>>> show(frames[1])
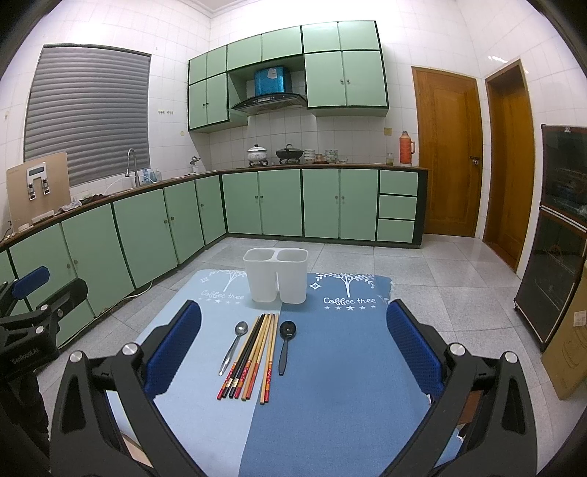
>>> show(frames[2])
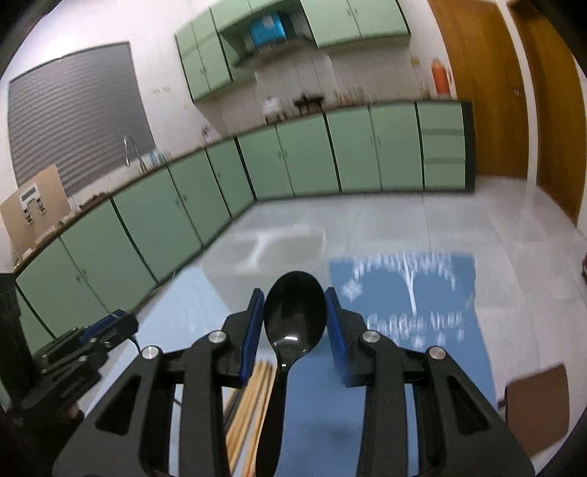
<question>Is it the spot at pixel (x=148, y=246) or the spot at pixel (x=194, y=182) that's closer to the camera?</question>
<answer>Pretty sure it's the spot at pixel (x=148, y=246).</answer>
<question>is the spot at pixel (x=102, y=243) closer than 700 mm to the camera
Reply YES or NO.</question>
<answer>NO</answer>
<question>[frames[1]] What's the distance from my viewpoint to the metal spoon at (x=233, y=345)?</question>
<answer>412 mm, roughly.</answer>
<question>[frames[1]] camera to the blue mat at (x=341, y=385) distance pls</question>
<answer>The blue mat at (x=341, y=385) sits about 317 mm away.</answer>
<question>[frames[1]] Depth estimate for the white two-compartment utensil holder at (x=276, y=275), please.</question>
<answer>Close to 538 mm.</answer>
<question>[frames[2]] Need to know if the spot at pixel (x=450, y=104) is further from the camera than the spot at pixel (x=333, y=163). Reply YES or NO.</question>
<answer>NO</answer>
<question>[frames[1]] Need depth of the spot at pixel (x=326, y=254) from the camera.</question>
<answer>It's roughly 2035 mm from the lens.</answer>
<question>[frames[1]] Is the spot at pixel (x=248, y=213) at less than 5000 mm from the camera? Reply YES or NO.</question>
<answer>YES</answer>
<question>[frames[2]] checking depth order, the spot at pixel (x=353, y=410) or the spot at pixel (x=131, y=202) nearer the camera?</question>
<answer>The spot at pixel (x=353, y=410), it seems.</answer>
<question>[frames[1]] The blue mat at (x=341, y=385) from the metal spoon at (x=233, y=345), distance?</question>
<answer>227 mm</answer>
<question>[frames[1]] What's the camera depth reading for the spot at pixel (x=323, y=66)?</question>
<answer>Close to 1713 mm.</answer>
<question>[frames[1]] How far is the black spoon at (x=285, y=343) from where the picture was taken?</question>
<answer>The black spoon at (x=285, y=343) sits about 417 mm away.</answer>
